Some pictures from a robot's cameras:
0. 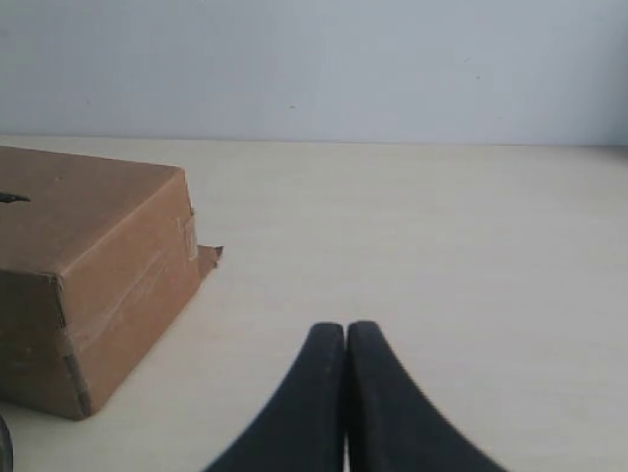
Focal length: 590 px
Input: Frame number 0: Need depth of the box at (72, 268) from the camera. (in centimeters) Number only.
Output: 32
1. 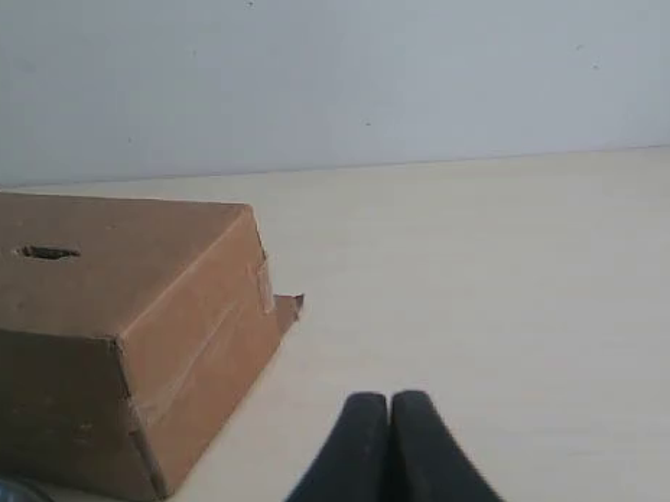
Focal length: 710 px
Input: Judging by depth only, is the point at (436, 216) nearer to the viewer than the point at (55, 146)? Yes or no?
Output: yes
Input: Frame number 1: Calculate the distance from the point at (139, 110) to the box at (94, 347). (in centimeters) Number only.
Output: 46
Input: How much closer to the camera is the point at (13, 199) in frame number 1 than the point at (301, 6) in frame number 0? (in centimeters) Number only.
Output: 15
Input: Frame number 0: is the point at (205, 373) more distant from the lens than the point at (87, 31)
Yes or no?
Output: no
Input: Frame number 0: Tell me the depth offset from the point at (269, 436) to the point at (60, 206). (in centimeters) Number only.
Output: 29
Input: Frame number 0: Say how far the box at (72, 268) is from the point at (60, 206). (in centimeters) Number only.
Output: 7
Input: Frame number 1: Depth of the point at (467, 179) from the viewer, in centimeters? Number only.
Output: 64
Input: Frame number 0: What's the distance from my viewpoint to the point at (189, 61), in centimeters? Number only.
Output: 67
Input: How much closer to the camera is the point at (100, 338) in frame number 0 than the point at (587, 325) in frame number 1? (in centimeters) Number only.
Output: 9
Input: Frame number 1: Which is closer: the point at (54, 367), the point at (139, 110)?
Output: point at (54, 367)
